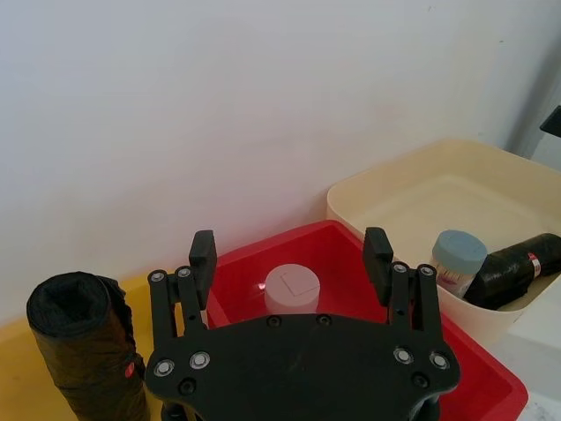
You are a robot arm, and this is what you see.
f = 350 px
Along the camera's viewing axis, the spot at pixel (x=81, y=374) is 20 centimeters out.
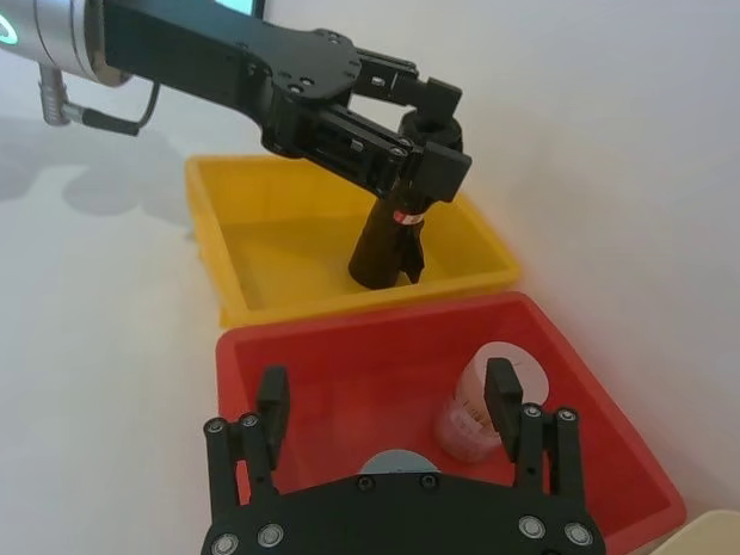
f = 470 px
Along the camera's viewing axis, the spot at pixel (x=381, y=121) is 57 centimeters out.
